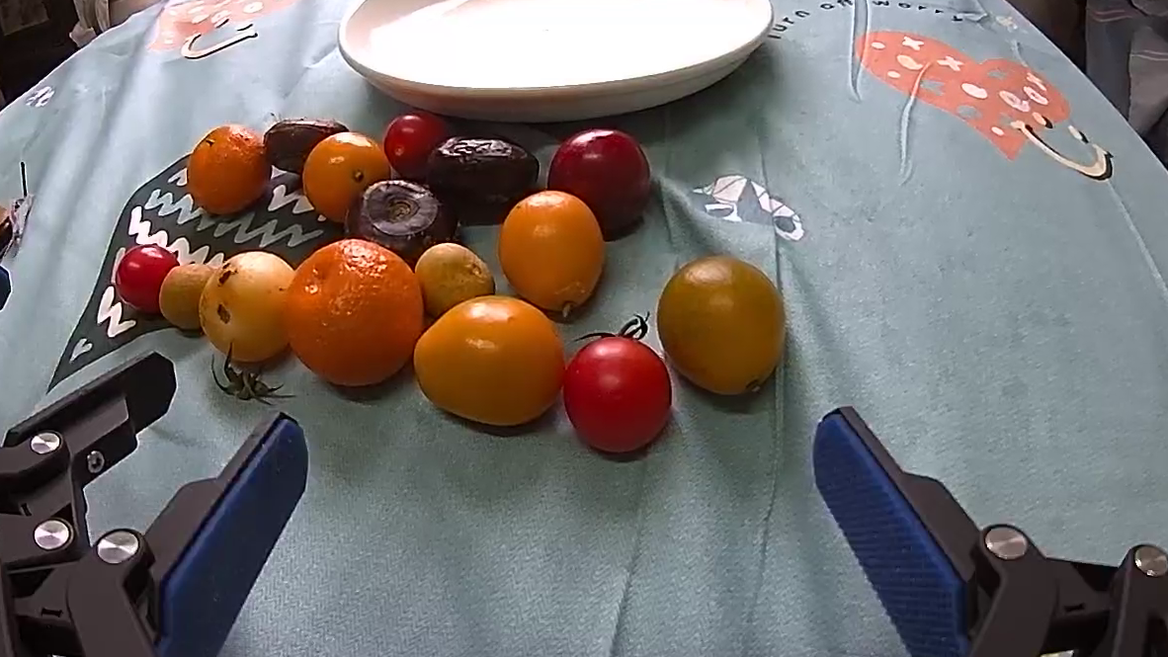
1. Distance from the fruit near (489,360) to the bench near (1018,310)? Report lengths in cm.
18.5 cm.
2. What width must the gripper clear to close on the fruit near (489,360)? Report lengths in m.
0.042 m.
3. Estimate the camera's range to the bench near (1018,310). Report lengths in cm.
17.4 cm.
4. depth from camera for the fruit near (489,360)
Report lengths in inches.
6.2 in.
